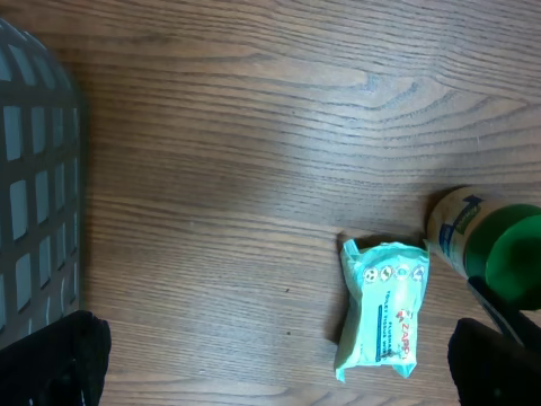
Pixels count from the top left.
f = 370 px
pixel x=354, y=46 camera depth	0.27 m
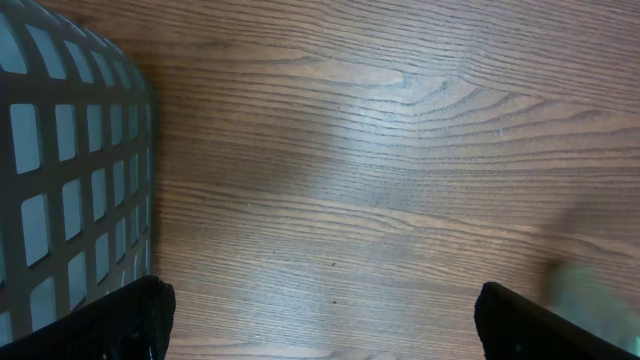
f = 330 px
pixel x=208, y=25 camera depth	0.26 m
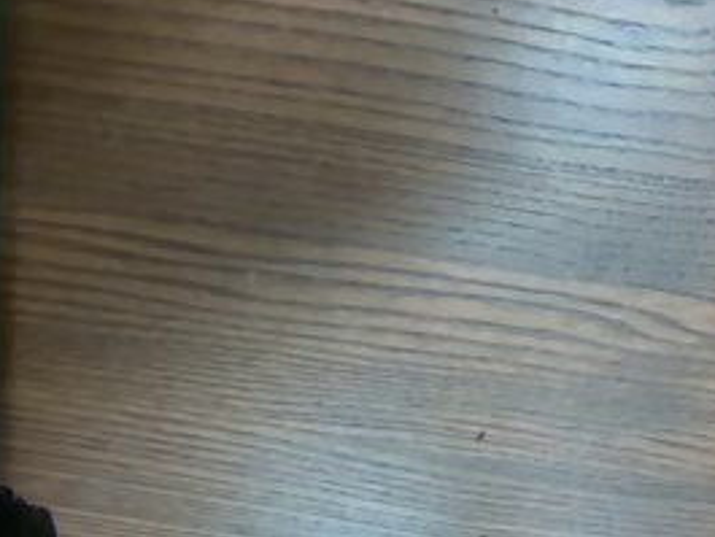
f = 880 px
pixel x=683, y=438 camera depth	0.31 m
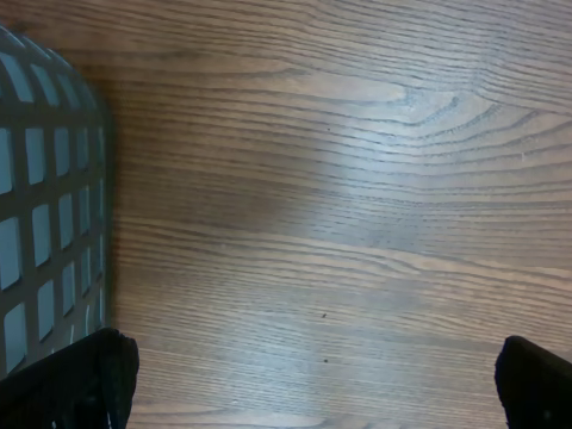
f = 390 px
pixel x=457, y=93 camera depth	0.27 m
